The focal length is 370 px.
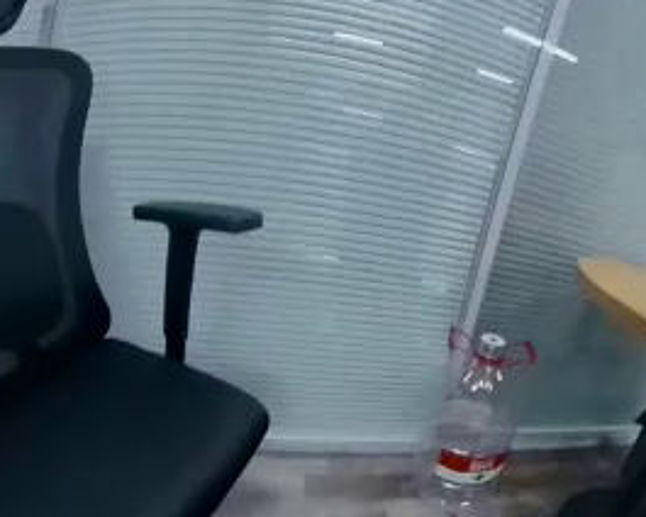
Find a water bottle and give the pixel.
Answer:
(474,420)

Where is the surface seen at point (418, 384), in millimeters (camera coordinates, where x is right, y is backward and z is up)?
(257, -1013, -359)

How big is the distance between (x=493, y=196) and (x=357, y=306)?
0.437 m

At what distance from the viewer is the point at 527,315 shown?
0.922m

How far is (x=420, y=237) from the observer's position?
901mm

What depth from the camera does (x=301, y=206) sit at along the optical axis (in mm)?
915

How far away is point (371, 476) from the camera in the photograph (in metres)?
0.974

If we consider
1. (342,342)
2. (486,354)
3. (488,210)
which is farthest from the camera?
(342,342)

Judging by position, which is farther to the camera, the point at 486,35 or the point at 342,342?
the point at 342,342

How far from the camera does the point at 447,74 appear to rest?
2.619 ft

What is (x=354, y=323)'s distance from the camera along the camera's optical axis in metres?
0.981

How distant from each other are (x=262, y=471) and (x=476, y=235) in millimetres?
883

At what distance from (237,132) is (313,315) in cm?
45.8

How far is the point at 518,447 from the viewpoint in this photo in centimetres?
105.1

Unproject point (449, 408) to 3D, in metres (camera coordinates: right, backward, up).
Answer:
(0.289, -0.815, -0.362)

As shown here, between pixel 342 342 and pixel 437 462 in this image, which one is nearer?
pixel 437 462

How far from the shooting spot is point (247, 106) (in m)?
0.867

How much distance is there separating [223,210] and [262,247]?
0.350 m
